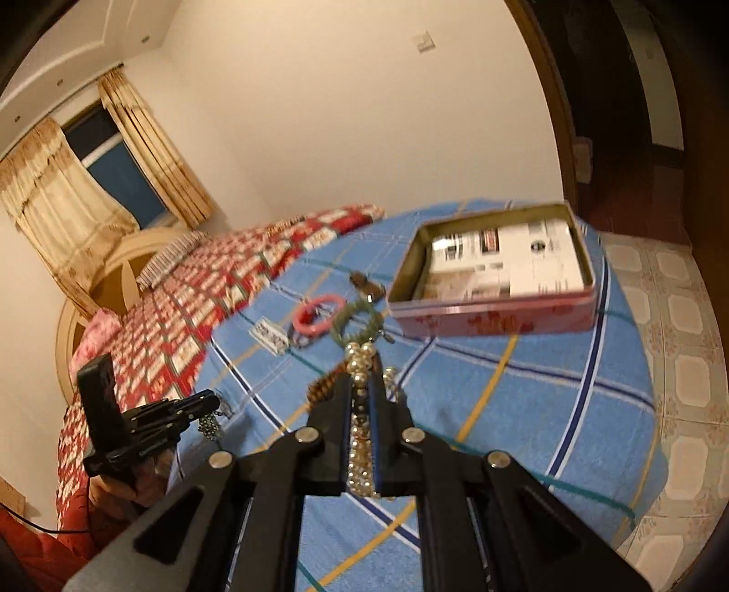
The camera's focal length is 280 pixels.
* **sensor-to-cloth located at column 546, row 410 distance:** 16 cm
* **the open pink tin located at column 492, row 319 depth from viewpoint:** 22 cm
* **viewer distance to the gold beads located at column 209, row 425:** 26 cm
